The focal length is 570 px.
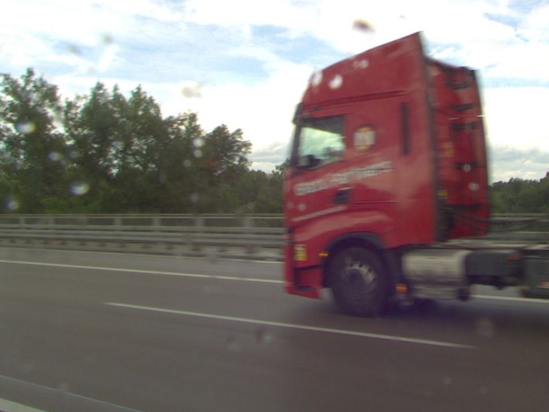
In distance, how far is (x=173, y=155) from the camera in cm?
4840

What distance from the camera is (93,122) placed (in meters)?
48.2

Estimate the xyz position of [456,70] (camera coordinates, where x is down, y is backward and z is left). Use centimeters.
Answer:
(-171, -732, -240)

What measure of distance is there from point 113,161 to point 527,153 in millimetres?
51734

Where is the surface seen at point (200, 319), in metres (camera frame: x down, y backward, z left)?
(1.54, -8.20, 1.02)

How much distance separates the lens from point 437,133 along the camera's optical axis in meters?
7.44

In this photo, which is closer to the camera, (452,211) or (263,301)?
(452,211)

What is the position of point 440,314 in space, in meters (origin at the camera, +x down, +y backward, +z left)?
(1.55, -8.25, -2.47)

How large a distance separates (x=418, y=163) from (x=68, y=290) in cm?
729

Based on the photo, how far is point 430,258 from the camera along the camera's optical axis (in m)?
7.44

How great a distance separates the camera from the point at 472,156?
7.12m

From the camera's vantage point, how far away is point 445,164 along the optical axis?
7.39 metres

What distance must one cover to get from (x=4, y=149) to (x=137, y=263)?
39753 mm

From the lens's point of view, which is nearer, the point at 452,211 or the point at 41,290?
the point at 452,211

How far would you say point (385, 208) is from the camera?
7.90 meters

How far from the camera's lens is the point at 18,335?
7.28m

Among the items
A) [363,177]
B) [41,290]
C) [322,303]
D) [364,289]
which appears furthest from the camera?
[41,290]

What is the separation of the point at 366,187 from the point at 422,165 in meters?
0.91

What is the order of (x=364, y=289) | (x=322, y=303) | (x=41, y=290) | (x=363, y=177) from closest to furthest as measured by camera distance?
(x=363, y=177)
(x=364, y=289)
(x=322, y=303)
(x=41, y=290)

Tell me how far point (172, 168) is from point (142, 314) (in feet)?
141

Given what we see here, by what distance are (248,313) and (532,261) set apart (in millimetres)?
4094

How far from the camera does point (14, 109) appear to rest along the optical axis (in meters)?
45.5

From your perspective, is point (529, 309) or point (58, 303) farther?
point (58, 303)
